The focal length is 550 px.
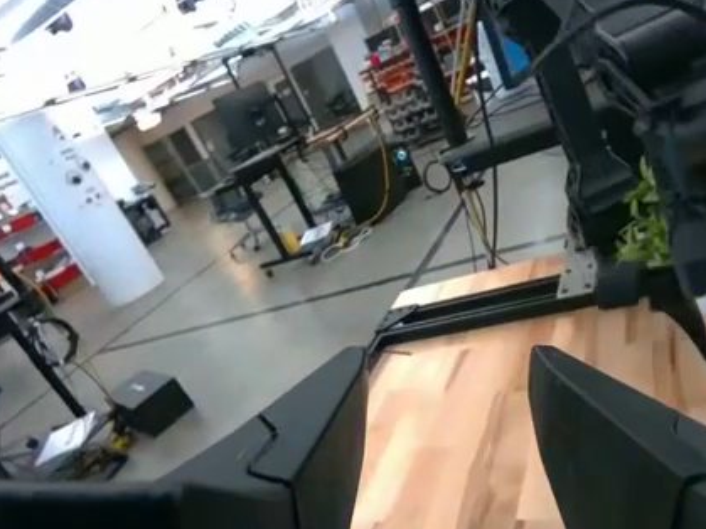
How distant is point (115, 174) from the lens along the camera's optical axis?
5748 mm

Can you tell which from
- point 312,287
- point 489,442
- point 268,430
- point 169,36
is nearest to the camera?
point 268,430

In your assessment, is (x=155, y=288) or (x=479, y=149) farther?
(x=155, y=288)

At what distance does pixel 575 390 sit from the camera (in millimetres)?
81

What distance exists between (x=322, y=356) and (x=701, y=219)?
2845mm

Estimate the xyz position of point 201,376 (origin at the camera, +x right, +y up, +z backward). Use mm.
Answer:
(-990, -739, -3687)

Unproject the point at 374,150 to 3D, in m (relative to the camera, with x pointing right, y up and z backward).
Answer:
(0.218, 1.076, -5.194)

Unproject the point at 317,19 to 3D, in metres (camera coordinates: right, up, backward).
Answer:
(-0.361, 2.586, -5.829)

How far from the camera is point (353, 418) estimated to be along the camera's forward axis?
87 mm

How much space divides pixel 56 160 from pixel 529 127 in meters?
4.778

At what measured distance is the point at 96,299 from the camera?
573.0cm

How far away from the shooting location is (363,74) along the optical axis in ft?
19.390

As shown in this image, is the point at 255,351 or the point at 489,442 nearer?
the point at 489,442

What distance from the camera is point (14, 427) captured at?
11.939ft

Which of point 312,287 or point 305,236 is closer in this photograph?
point 312,287

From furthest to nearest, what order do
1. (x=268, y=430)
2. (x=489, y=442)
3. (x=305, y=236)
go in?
(x=305, y=236) > (x=489, y=442) > (x=268, y=430)

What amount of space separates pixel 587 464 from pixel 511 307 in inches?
27.54

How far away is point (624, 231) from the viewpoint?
617 millimetres

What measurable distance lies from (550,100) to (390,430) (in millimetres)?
429

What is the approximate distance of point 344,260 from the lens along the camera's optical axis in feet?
15.030

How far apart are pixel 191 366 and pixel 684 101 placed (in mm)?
3894

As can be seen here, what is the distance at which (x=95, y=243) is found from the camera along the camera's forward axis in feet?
16.802

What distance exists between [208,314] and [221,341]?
29.57 inches
